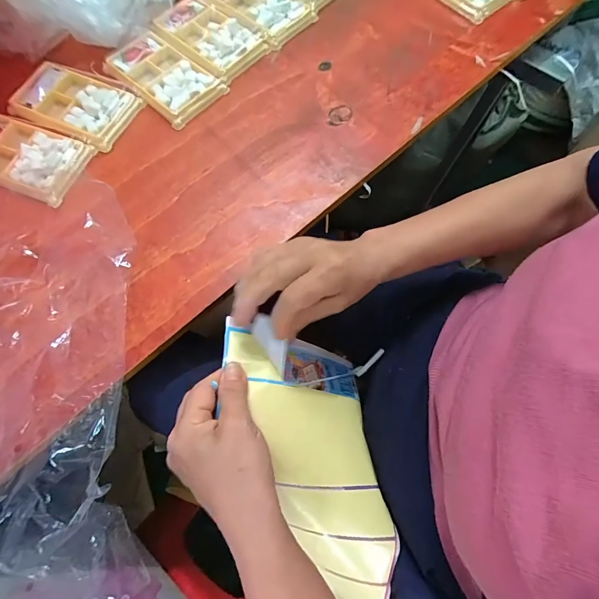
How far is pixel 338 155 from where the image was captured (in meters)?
0.362

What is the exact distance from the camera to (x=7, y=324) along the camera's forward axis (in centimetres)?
30.4

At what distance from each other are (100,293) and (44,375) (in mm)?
80

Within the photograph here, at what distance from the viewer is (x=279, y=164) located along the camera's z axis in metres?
0.359

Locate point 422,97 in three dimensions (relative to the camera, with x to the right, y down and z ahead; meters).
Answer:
(0.139, -0.230, 0.382)

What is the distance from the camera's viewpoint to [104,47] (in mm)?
397

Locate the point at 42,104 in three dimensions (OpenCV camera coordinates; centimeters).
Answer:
(-28.4, -21.6, 37.3)

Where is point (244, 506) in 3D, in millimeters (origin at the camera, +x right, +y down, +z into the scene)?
(-33, 123, 203)

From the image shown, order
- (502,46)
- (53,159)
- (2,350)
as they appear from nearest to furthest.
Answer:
(2,350)
(53,159)
(502,46)

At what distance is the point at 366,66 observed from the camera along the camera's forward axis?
15.59 inches

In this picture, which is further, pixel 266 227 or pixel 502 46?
pixel 502 46

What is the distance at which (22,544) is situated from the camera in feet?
0.831

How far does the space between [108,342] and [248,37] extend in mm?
373

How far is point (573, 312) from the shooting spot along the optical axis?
0.604 ft

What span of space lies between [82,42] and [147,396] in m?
0.408

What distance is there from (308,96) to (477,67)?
8.06 inches

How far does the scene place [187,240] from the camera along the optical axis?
0.333 meters

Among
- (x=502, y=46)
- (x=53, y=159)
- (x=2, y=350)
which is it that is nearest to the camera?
(x=2, y=350)

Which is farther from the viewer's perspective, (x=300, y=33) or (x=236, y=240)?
(x=300, y=33)

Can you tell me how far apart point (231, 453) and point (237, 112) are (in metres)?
0.355

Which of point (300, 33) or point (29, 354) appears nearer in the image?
point (29, 354)

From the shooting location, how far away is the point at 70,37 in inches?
15.10

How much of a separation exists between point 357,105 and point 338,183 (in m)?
0.105
